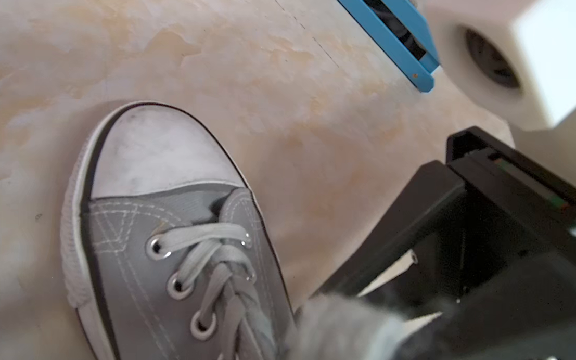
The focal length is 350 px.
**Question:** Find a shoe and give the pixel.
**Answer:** (176,294)

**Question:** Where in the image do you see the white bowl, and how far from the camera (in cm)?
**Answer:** No white bowl in view

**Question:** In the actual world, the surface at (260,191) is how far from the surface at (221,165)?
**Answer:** About 5.2 cm

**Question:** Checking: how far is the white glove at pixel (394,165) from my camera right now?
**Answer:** No white glove in view

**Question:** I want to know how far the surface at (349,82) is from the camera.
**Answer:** About 36.0 cm

